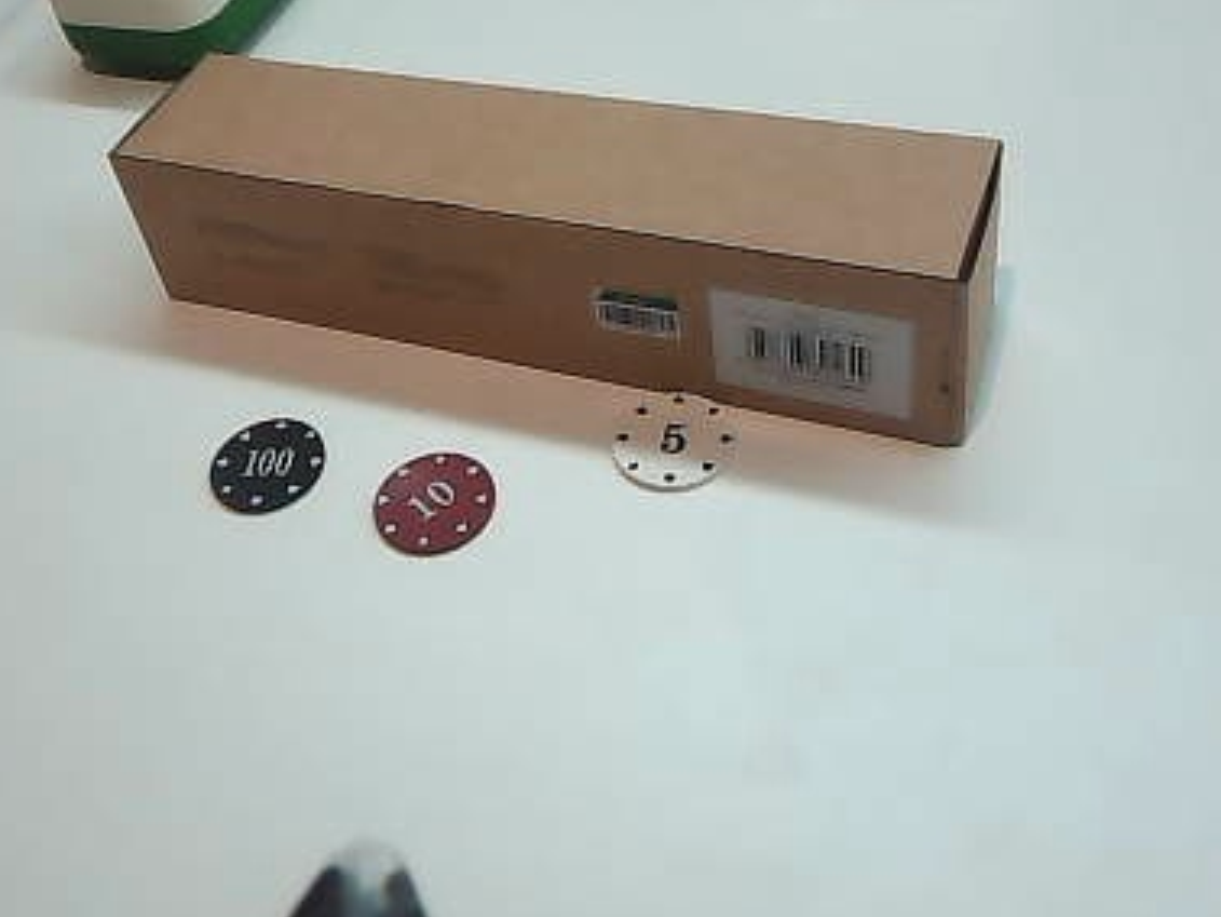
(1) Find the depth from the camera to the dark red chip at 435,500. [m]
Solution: Roughly 0.458 meters from the viewpoint.
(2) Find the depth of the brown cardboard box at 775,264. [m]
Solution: Roughly 0.419 meters from the viewpoint.
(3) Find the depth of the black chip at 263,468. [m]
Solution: Roughly 0.482 meters from the viewpoint.
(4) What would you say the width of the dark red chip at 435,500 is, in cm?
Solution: Something like 3.9 centimeters.
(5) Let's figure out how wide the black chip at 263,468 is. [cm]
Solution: Around 3.8 centimeters, I'd say.
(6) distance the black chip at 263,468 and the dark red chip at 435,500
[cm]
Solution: About 6.3 centimeters.
